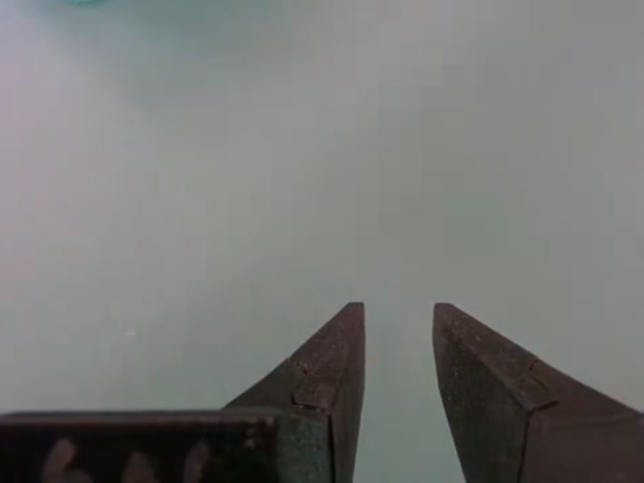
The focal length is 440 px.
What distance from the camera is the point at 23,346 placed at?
0.527ft

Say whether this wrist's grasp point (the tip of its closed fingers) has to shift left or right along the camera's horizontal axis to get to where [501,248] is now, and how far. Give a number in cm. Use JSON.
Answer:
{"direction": "right", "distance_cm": 5.4}

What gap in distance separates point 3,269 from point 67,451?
0.534ft

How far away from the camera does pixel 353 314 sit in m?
0.097

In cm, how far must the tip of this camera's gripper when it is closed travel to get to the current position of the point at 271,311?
6.9

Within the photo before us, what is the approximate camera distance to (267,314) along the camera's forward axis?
0.165 m

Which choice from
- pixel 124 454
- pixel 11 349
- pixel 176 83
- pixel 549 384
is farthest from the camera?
pixel 176 83

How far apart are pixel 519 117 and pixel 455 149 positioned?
0.037m

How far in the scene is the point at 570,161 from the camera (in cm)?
18.6

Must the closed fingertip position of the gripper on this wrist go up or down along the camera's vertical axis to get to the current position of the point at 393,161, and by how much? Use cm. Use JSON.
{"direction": "up", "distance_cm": 5.4}

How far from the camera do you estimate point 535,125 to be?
0.627ft

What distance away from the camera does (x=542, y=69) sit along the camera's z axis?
0.658 ft

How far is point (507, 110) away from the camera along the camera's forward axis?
0.193 m

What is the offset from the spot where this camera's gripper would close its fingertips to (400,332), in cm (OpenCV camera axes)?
(1.0, 1.4, 5.5)

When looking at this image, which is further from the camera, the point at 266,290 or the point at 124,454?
the point at 266,290

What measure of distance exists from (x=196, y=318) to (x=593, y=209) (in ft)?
0.558

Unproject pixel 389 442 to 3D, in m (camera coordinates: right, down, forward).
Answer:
(0.024, 0.071, 0.151)

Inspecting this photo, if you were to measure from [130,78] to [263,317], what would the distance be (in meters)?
0.120

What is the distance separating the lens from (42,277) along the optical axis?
16.8cm

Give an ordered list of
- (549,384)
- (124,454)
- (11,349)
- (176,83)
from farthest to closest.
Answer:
1. (176,83)
2. (11,349)
3. (549,384)
4. (124,454)

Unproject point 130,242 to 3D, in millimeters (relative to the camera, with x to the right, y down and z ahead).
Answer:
(-73, 0, 173)

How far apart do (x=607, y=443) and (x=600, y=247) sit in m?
0.162

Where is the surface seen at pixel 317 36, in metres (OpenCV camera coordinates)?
(-0.002, -0.095, 0.204)

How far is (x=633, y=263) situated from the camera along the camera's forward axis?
0.171m

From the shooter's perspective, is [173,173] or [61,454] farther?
[173,173]

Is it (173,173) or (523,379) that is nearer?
(523,379)

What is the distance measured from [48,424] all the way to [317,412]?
0.098 ft
